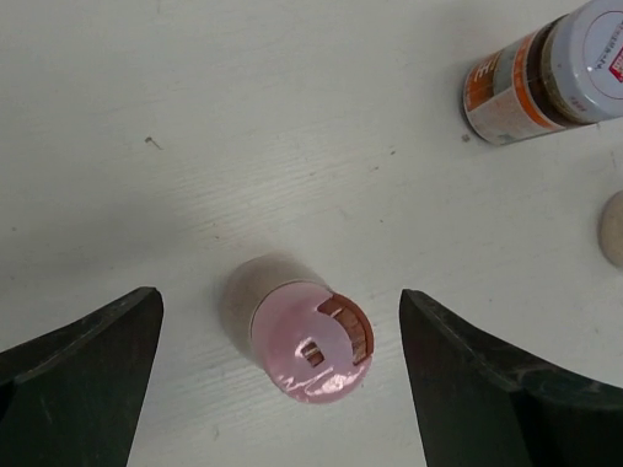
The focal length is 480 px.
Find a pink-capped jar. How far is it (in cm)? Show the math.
Pixel: (300, 329)
Opposite edges: (264, 369), (328, 286)
Size in pixels = √((328 − 264)² + (369 − 286)²) = 105 px
Real size ≈ 4.3 cm
Depth = focal length × real size / size in pixels = 480 × 4.3 / 105 = 19.7 cm
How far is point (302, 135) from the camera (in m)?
0.30
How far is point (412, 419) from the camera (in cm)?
32.8
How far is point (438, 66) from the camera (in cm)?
32.3
